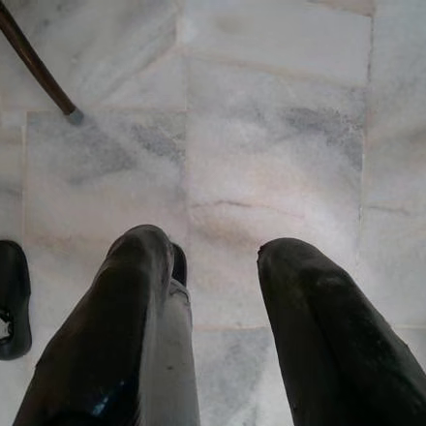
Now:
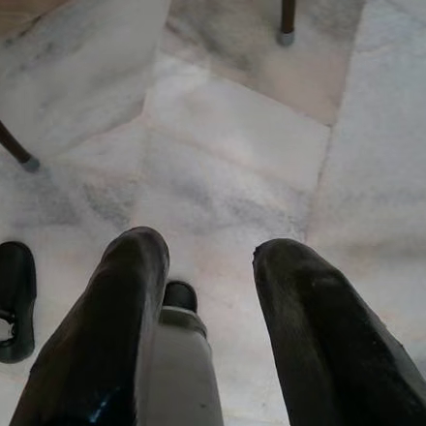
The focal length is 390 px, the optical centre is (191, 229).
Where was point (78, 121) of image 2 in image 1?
[114, 64]
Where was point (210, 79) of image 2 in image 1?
out of view
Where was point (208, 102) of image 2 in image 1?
[241, 16]
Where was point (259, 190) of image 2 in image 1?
[310, 95]
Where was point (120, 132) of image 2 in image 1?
[158, 66]
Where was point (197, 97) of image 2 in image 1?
[229, 14]
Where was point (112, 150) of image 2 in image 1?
[154, 86]
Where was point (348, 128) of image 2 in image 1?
[388, 13]
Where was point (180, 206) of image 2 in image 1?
[233, 128]
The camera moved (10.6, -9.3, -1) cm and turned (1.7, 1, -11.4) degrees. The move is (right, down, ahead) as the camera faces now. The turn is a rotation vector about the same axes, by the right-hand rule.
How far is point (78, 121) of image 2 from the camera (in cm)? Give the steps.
In image 1: (114, 64)
Lens distortion: small
Without the rotation = (114, 64) rotated by (-1.7, -1, 11.4) degrees = (141, 65)
Disparity in x = 141 − 78 = 63 px
Pixels from centre = 141 − 191 = -50 px
Depth = (focal length × move right − pixels from centre × move ahead) / disparity = (390 × 10.6 − (-50) × (-1)) / 63 = (4134 − 50) / 63 = 4084 / 63 = 64.8 cm
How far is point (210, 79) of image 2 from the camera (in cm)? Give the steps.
In image 1: out of view, so can't triangulate
Depth ≈ 65.0 cm
